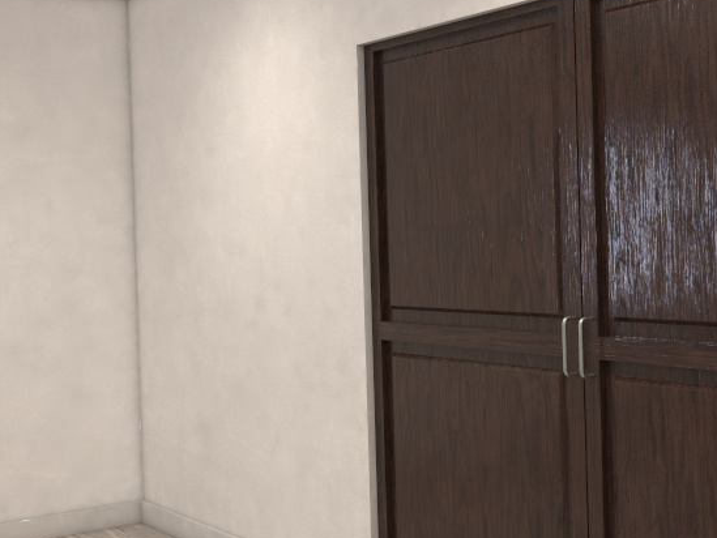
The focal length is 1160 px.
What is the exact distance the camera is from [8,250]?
238 inches

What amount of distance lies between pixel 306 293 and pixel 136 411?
6.16 feet

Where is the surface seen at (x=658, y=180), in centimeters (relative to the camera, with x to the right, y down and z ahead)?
(91, -27, 354)

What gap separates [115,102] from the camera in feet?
21.0

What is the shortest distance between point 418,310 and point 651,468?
1.23 meters

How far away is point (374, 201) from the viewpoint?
4.70 meters

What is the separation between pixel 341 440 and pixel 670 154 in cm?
202

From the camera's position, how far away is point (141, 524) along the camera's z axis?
21.1 feet

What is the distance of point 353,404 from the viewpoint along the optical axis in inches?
190

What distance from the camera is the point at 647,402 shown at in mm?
3618

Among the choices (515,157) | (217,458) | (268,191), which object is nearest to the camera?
(515,157)

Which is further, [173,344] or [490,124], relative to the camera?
[173,344]

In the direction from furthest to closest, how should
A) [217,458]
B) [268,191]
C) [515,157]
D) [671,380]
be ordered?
[217,458] → [268,191] → [515,157] → [671,380]

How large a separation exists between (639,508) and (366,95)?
1989 mm

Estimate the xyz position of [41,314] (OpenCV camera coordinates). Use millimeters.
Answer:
(-1697, 241, 6161)

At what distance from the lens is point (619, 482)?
372 centimetres

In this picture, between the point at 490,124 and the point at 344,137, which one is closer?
the point at 490,124

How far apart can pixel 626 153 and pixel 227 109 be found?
2.46 m

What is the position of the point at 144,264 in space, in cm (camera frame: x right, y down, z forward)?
(-119, -3, 639)

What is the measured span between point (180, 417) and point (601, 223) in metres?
3.05

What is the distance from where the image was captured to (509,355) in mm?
4130

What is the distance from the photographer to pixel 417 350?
456 cm
